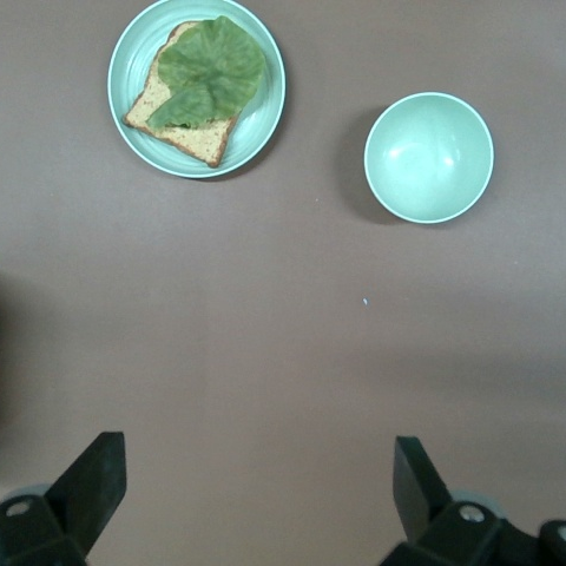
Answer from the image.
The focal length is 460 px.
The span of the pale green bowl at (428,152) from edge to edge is 132 millimeters.
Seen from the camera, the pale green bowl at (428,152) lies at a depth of 511 millimeters.
